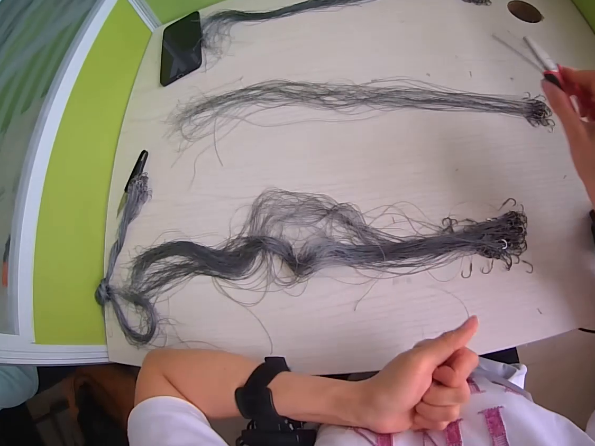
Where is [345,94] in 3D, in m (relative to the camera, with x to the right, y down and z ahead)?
(0.053, -0.155, 0.369)

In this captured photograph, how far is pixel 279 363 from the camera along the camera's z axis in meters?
0.286

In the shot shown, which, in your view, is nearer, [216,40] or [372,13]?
[372,13]

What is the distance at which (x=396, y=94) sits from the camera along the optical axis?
0.350 m

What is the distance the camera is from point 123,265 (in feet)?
1.305

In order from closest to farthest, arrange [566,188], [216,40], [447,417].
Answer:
[447,417], [566,188], [216,40]

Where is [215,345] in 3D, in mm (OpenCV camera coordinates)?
(-97, 136, 343)

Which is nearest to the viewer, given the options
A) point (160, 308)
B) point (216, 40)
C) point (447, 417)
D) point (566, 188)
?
point (447, 417)

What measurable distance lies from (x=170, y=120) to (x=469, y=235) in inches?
16.51

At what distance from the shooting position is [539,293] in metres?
0.258

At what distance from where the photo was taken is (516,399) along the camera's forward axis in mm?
199

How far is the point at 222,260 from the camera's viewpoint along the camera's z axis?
358 millimetres

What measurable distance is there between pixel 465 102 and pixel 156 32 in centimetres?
57.2

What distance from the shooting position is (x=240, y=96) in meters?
0.412

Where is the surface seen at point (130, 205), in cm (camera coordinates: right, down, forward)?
(-23.5, -2.3, 40.8)

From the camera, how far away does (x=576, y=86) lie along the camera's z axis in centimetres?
18.7

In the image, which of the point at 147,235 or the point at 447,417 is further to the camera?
the point at 147,235

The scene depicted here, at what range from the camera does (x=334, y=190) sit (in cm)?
34.2

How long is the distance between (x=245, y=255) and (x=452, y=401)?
9.67 inches

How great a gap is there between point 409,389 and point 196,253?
0.272 meters

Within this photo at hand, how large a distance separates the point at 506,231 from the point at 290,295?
0.228 metres

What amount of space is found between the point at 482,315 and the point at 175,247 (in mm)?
351
